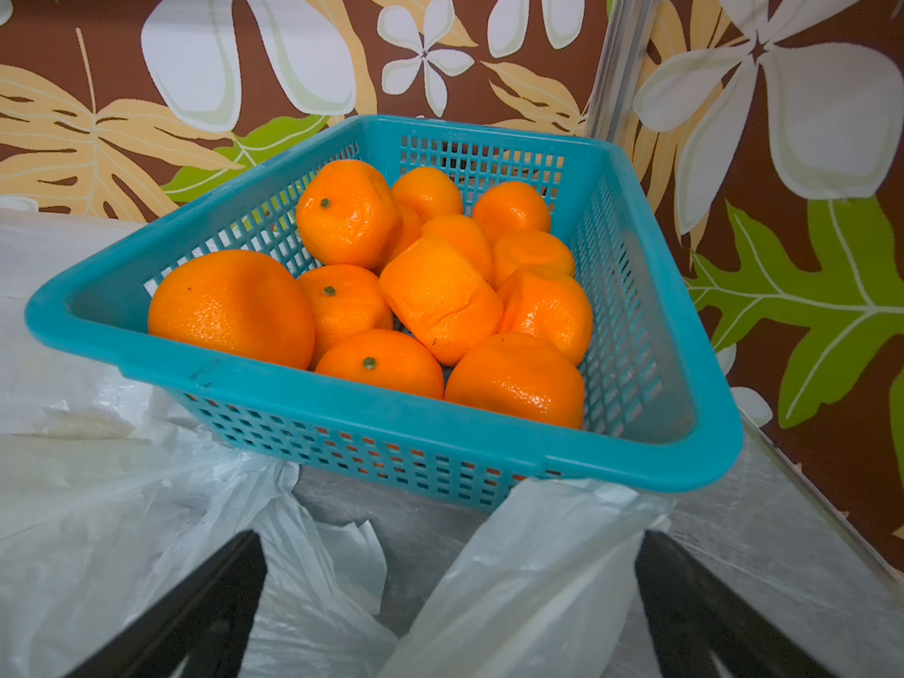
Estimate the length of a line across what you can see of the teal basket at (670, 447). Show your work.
True size ≈ 26.2 cm
Edges: (69, 268), (711, 345)
Size in the image = sqrt((711 - 69)^2 + (345 - 268)^2) = 647 px
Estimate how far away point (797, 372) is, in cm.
28.1
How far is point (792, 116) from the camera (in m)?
0.27
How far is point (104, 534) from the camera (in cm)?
14.9
